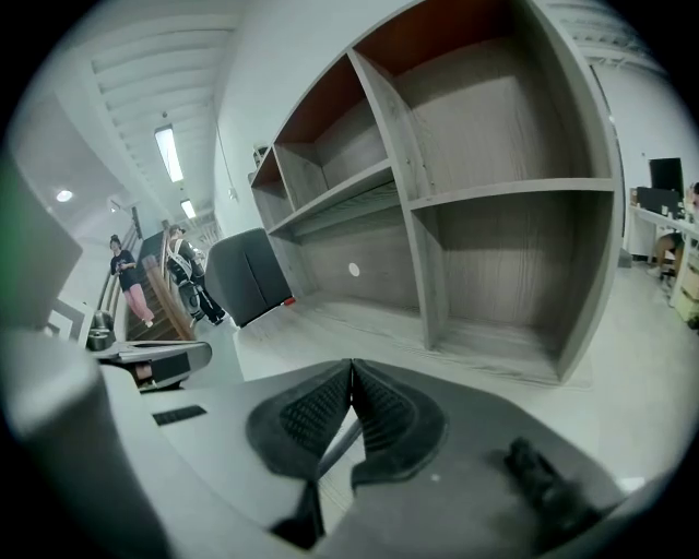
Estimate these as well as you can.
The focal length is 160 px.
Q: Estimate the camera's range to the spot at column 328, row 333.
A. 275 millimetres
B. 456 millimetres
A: B.
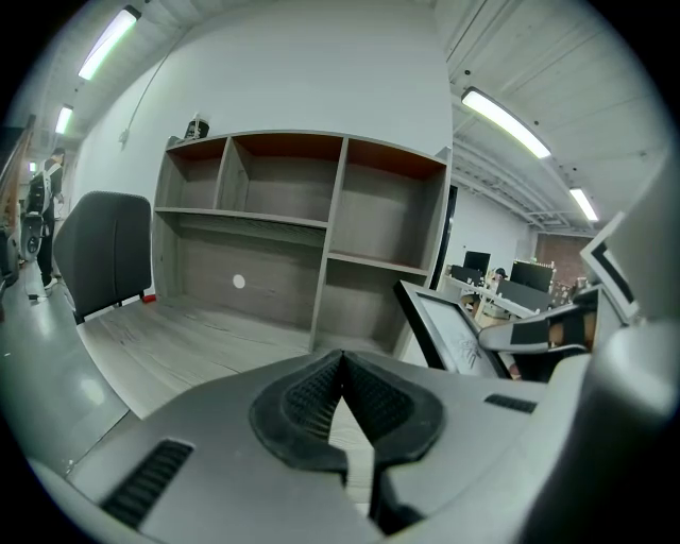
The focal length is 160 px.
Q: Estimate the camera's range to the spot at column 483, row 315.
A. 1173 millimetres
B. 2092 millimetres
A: B.
